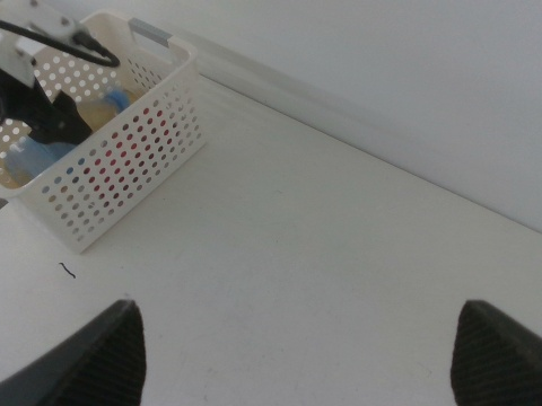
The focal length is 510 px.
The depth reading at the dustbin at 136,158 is 23.2 in.
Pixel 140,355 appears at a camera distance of 4.6 in.
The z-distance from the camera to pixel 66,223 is 21.8 in.
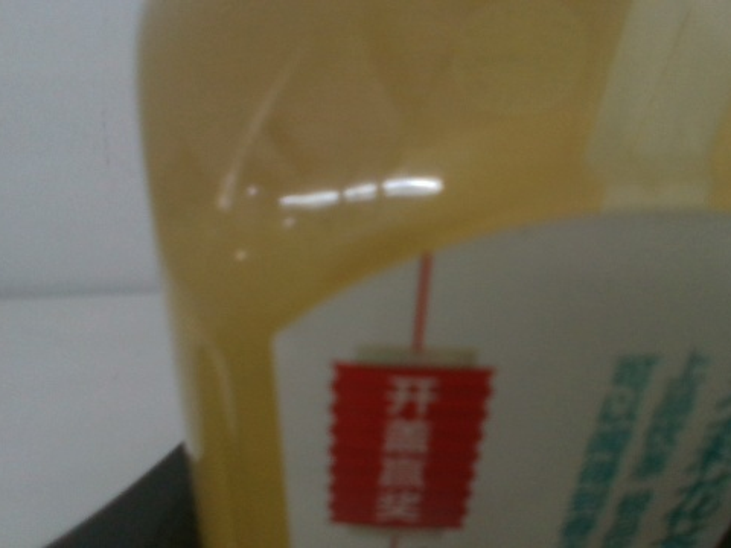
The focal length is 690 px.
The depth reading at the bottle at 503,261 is 10.5 in.
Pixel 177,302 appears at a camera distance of 9.8 in.
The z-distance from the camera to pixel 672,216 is 10.8 in.
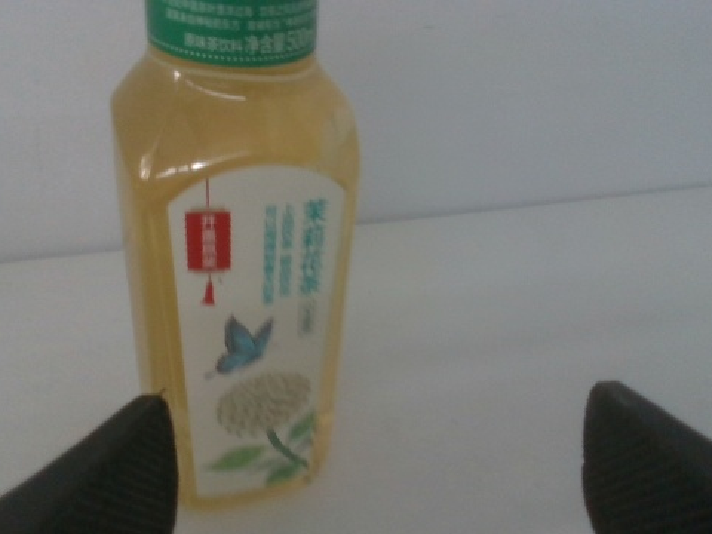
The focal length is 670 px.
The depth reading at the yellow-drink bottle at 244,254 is 7.1 in.
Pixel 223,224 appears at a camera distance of 6.8 in.
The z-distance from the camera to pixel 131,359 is 10.8 in.
